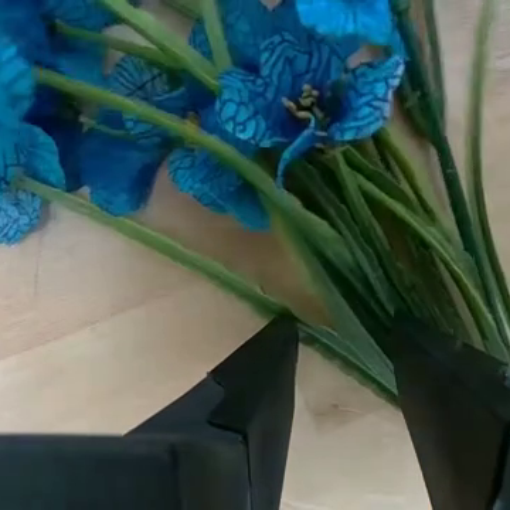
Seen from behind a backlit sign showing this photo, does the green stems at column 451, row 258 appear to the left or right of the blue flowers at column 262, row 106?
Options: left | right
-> left
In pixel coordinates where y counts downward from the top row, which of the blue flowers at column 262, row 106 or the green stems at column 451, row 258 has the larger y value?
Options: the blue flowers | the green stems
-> the green stems
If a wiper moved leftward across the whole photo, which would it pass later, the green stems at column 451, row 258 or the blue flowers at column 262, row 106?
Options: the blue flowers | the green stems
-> the blue flowers
